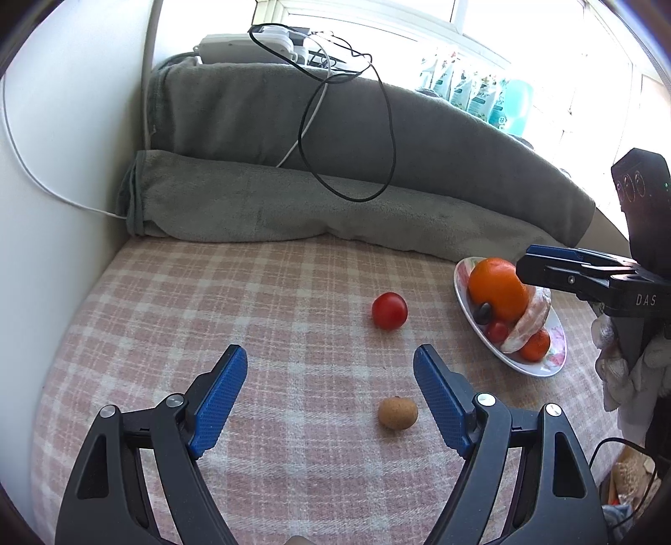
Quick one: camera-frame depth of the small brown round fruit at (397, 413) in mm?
149 millimetres
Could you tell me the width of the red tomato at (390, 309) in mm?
32 millimetres
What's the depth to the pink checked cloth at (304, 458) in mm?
133 millimetres
